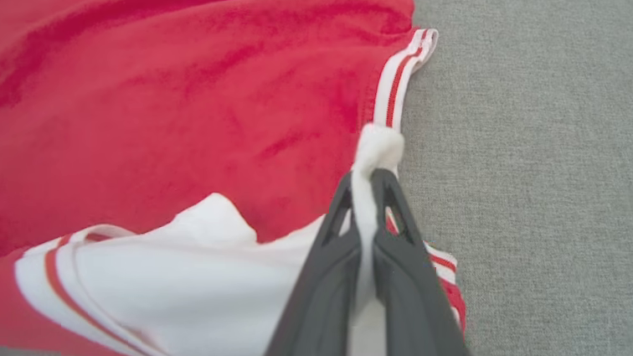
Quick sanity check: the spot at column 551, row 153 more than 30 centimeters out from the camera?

No.

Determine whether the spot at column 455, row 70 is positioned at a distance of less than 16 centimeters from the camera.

No.

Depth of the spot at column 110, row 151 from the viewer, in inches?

8.8 inches.

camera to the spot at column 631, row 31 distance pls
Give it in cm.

26.0 centimeters.

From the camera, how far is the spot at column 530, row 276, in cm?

19.2 centimeters.

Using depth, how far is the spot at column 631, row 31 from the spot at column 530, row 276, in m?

0.206 meters.

